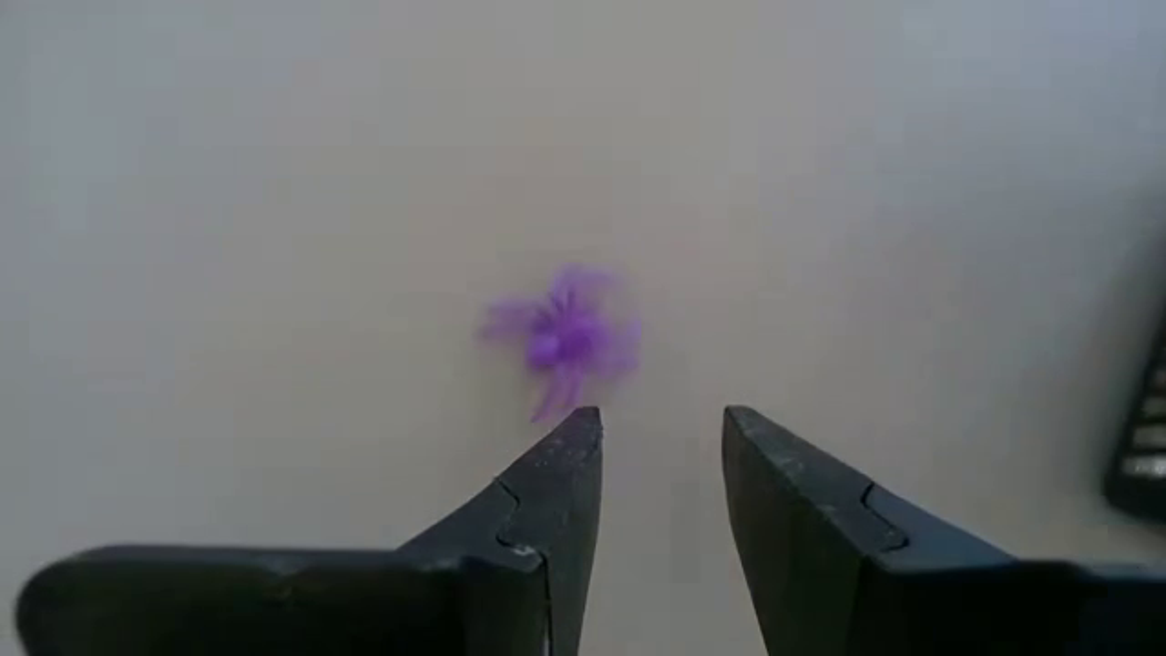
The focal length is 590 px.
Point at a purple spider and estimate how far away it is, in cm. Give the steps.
Pixel: (560, 336)
Edge pixels: (540, 299), (595, 388)
Span in pixels = sqrt((595 - 540)^2 + (388 - 299)^2) = 105 px
Real span ≈ 2.3 cm
Depth = focal length * real span / span in pixels = 590 * 2.3 / 105 = 12.9 cm
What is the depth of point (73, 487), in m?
0.118
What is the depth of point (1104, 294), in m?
0.140
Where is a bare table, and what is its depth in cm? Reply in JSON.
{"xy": [221, 201], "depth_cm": 12.5}
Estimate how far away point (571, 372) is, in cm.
12.8
